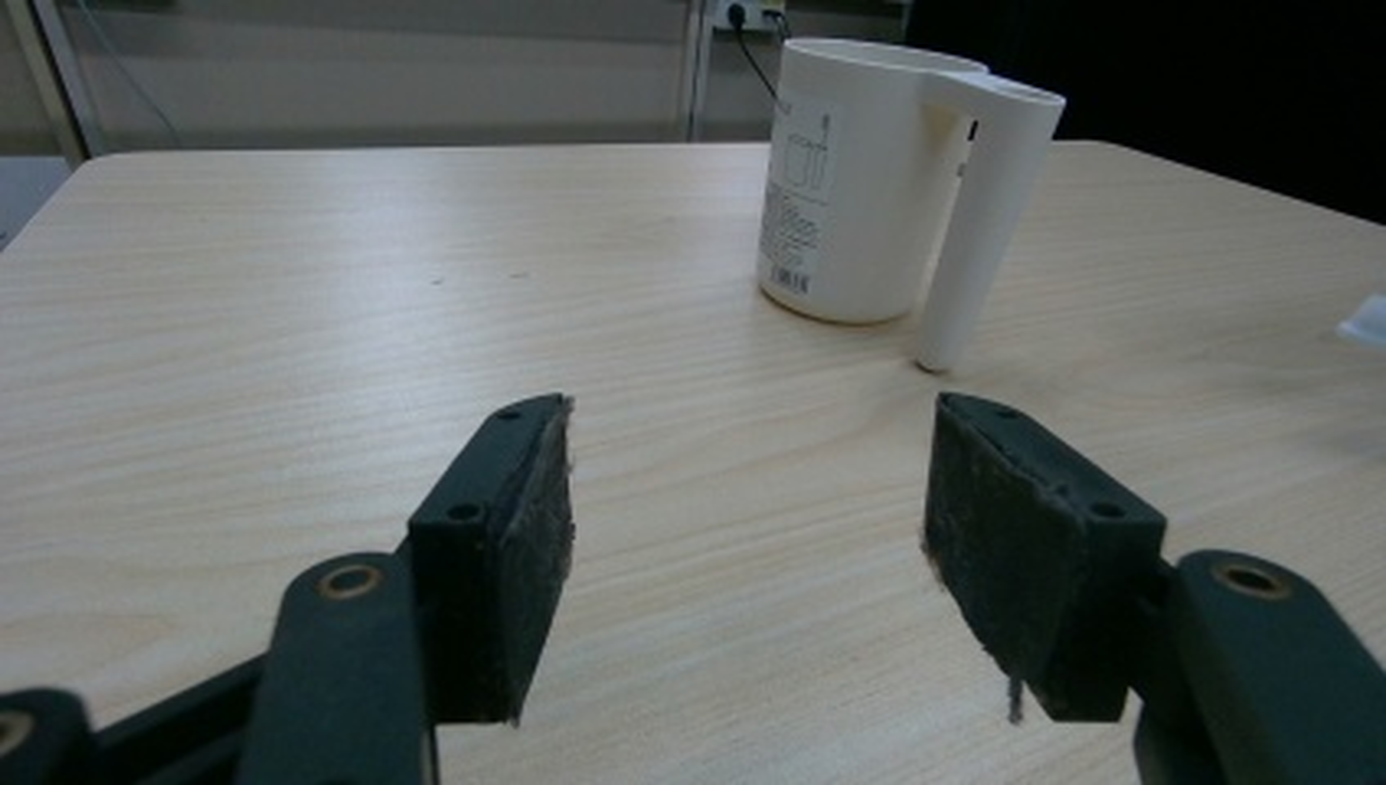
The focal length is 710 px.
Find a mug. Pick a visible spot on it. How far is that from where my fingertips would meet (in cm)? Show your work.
Where the fingertips would meet: at (756, 432), depth ≈ 11.2 cm
Mug: at (910, 139), depth ≈ 23.5 cm
Forward = object depth − fingertip depth = 23.5 − 11.2 = 12.3 cm
Right of the fingertips ≈ 6.3 cm
Down from the fingertips ≈ -9.0 cm
Total distance = √(forward² + right² + down²) = √(12.3² + 6.3² + (-9.0)²) = 16.5 cm
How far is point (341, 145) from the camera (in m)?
1.335
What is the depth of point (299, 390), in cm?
20.3
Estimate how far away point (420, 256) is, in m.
0.292
